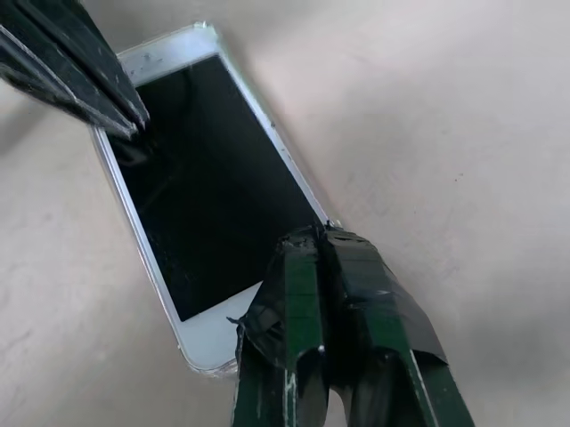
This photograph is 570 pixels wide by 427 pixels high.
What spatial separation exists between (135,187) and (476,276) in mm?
109

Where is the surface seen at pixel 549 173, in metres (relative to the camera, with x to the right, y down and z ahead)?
(0.084, -0.012, 0.108)

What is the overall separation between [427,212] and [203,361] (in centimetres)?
8.0

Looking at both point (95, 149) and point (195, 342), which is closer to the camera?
point (195, 342)

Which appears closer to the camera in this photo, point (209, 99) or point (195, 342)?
point (195, 342)

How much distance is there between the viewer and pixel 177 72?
5.18 inches

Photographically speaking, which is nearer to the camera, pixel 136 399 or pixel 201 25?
pixel 136 399

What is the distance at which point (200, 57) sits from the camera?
0.439 feet

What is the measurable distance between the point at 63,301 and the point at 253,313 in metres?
0.08

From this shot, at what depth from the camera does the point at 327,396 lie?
0.06m

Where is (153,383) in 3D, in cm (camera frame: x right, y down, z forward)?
(-3.7, 4.9, 10.0)

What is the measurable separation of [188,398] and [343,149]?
8.8 centimetres

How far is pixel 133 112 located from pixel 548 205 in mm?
129

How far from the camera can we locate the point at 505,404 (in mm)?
88

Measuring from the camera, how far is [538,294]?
0.319 ft

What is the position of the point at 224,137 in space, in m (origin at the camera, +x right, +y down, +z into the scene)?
(-0.019, -0.026, 0.121)

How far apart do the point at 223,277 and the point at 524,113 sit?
0.363 feet

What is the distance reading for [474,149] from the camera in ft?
0.37

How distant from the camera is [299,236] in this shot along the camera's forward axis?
0.09 meters

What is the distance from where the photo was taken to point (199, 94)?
0.13 metres

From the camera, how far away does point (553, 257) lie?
3.95 inches
